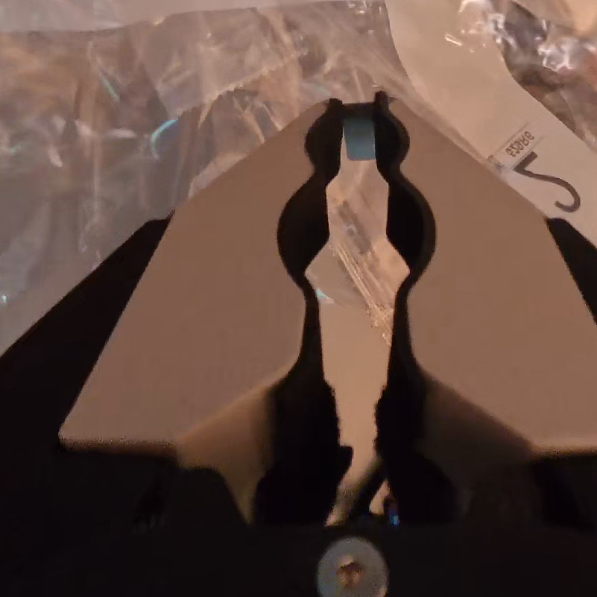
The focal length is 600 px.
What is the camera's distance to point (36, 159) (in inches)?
7.72

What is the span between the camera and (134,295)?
8.5 centimetres

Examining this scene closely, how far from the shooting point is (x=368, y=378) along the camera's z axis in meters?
0.24

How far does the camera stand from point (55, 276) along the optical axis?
0.686 feet

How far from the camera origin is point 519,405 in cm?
7.0

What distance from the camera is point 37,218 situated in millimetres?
202
